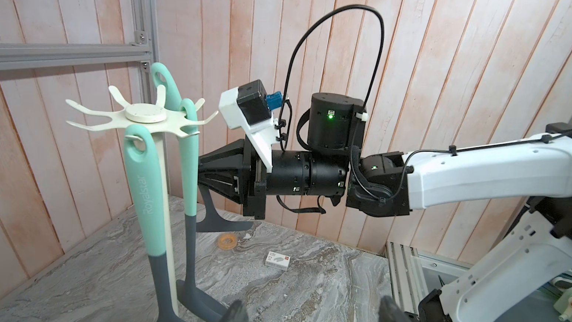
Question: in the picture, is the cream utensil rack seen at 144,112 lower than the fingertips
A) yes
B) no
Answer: B)

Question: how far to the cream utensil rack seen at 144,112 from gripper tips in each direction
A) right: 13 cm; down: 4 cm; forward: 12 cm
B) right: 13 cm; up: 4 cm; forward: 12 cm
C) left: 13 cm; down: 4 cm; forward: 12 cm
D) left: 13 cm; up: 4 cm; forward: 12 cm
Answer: D)

